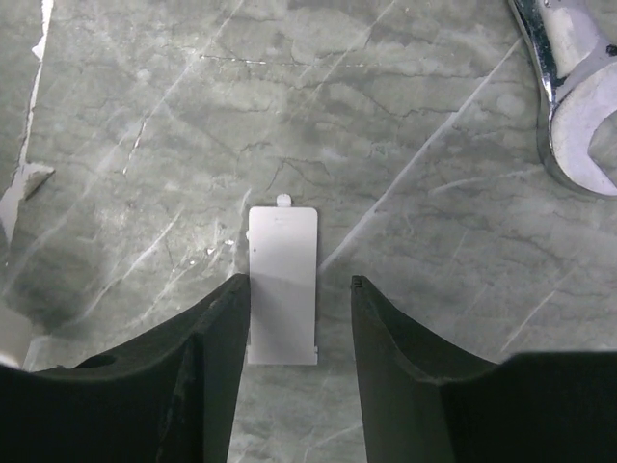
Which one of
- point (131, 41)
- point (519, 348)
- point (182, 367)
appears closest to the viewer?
point (182, 367)

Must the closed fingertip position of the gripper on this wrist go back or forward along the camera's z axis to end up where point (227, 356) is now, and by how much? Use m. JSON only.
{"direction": "back", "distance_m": 0.045}

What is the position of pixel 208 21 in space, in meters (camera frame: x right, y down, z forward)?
(-0.032, -0.067, 0.133)

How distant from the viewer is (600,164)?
0.477 ft

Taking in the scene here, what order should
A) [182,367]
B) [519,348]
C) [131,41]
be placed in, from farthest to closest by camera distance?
[519,348] → [131,41] → [182,367]

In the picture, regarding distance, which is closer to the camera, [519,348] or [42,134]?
[42,134]

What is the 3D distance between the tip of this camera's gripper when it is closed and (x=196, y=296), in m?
0.039

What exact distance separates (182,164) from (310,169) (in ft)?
0.145

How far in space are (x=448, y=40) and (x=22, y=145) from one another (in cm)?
14.7

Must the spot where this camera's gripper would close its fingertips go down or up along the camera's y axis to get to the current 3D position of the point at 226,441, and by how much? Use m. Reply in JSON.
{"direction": "down", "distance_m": 0.035}

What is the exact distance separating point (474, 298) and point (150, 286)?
122 millimetres

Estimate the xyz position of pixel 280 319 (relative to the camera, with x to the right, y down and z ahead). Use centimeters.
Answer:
(-1.1, 3.3, 15.9)

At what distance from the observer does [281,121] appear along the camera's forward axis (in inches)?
5.56

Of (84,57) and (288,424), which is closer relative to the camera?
(84,57)

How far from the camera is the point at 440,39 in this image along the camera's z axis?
5.32 inches

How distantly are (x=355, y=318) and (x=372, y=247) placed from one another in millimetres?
39

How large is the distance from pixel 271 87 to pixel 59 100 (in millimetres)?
71

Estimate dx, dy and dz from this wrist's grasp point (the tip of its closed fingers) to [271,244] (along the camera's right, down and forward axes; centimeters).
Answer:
(-1.0, -1.3, 0.2)

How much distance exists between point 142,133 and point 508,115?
0.125 metres

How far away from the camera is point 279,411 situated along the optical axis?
170 millimetres

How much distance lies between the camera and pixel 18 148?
14.3 cm

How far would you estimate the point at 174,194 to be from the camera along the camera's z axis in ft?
0.483

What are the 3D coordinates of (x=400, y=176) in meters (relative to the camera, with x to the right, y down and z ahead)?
(0.032, -0.019, 0.146)

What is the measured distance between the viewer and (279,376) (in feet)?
0.544

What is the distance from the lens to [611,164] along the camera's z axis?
5.74 inches

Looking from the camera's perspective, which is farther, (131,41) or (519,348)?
(519,348)

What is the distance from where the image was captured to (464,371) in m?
0.067
